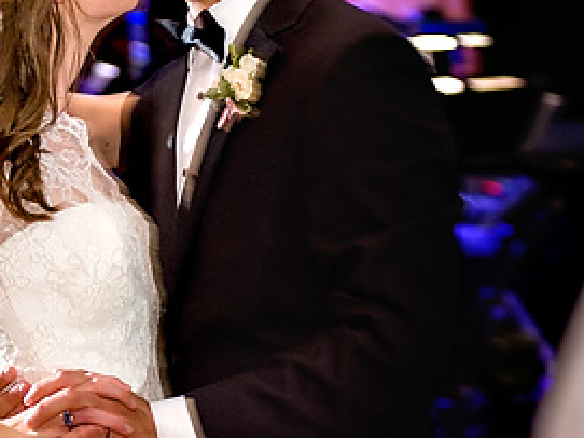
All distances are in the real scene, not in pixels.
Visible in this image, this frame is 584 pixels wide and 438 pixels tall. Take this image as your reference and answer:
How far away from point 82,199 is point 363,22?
1.71 ft

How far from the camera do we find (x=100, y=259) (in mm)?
2109

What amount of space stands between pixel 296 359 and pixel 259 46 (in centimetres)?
50

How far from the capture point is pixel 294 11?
231cm

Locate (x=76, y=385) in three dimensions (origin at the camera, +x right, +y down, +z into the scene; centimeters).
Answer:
(-31, 24, 202)

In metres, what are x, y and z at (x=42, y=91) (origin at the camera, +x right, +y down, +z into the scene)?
(-0.38, -0.20, 2.17)

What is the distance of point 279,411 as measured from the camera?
6.93 ft

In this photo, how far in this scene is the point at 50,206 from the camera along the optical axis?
2119 mm

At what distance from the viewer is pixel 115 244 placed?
2128 mm

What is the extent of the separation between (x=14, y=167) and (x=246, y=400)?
0.49 metres

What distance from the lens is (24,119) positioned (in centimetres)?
213

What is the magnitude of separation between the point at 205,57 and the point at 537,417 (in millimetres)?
2616

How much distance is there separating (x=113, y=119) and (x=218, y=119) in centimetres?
36

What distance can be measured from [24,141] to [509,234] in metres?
3.14

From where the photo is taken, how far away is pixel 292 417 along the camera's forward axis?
212 centimetres

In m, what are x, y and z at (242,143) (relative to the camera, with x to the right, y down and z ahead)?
(-0.08, -0.12, 2.20)

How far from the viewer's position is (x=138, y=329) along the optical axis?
2.20 metres

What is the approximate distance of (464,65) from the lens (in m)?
5.12

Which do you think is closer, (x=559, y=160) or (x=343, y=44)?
(x=343, y=44)

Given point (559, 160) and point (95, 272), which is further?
point (559, 160)
